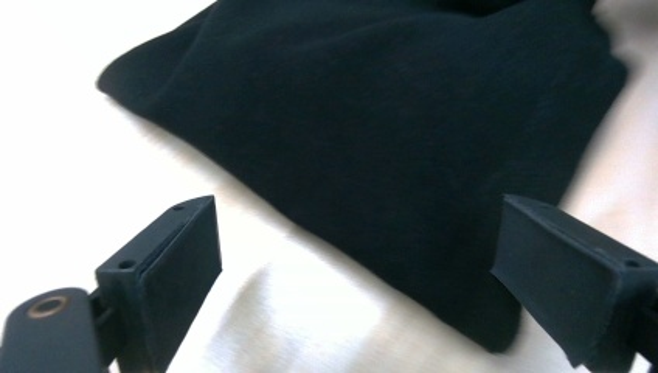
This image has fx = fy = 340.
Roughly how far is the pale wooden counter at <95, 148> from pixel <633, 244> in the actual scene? The 3D distance between the pale wooden counter at <95, 148> and pixel <633, 244> comes to 0.224m.
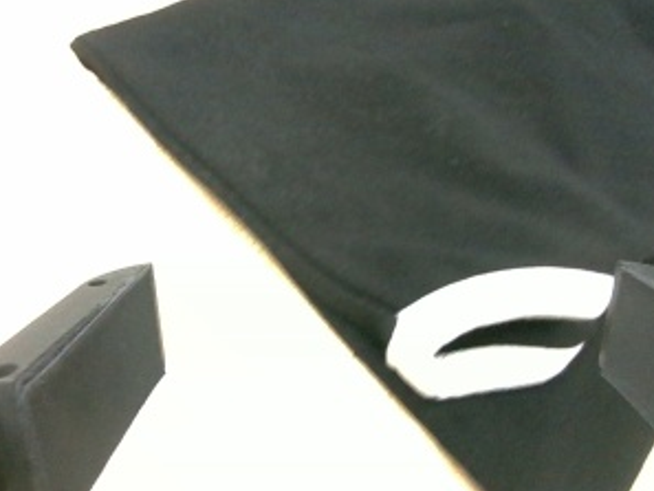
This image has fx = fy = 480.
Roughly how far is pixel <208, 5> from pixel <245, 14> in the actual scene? The 3D distance between pixel <208, 5> and pixel <245, 14> comes to 0.017m.
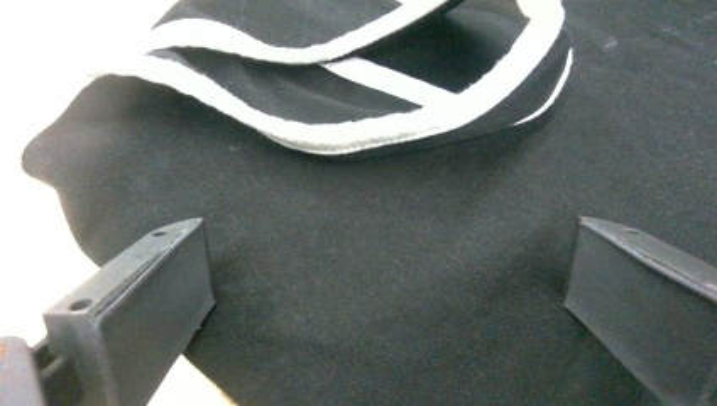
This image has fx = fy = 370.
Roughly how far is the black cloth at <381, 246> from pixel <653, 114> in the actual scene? The 3D distance between the black cloth at <381, 246> and pixel <653, 114> comes to 0.101m.
